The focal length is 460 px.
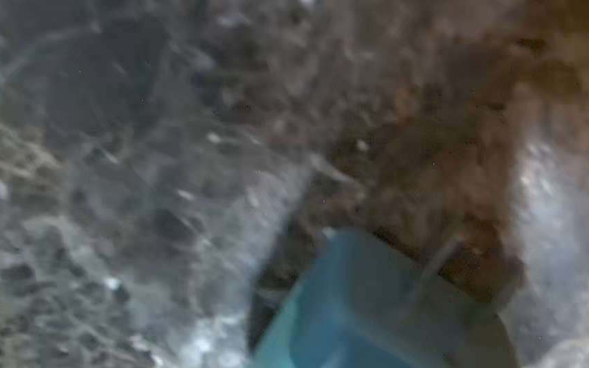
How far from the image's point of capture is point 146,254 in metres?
0.11

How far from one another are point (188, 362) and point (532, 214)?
0.08 metres

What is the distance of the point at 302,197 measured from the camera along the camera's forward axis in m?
0.09

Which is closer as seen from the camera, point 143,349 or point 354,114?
point 354,114

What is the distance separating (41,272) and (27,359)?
25 millimetres

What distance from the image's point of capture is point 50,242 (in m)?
0.11

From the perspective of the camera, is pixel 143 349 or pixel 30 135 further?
pixel 143 349

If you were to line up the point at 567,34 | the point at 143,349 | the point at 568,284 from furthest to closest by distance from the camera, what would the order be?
the point at 143,349
the point at 568,284
the point at 567,34

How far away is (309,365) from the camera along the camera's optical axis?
78mm

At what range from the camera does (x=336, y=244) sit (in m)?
0.09

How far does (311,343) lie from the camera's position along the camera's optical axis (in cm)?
7.8

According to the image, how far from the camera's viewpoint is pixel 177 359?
0.12 metres

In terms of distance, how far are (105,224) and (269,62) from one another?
4.9 cm

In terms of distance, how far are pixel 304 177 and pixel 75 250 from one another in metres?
0.05

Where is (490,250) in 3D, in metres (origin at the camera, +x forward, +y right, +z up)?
(0.093, 0.041, -0.013)

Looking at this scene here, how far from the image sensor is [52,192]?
0.337 feet

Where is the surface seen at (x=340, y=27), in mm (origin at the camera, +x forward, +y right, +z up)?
(79, 8, 26)

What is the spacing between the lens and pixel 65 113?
0.310ft

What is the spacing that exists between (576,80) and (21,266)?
0.12m

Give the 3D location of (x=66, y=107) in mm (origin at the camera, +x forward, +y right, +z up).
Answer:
(94, -43, 14)

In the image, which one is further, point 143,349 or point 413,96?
point 143,349

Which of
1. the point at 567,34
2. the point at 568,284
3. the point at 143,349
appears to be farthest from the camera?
the point at 143,349

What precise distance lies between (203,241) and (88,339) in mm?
40
